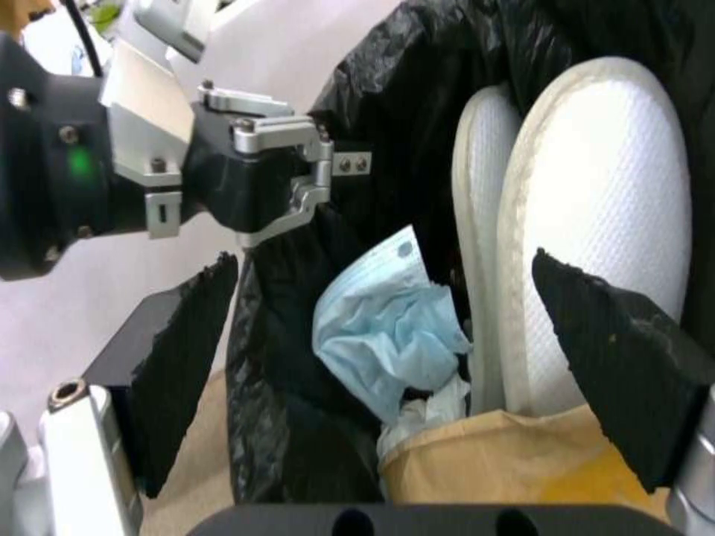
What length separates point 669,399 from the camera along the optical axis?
0.245 feet

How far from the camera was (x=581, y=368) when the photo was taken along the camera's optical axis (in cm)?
10.1

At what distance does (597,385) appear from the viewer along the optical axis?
0.094m

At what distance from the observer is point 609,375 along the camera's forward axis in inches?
3.55

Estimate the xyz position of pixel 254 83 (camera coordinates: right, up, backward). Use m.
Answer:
(-0.123, 0.163, -0.425)

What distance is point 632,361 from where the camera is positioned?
0.275 ft

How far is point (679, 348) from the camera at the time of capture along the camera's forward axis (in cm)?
7.8

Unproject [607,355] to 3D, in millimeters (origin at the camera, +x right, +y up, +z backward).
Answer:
(63, -16, -91)

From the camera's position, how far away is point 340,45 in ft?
1.434

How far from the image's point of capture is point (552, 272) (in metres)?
0.115

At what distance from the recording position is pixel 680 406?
7.2cm
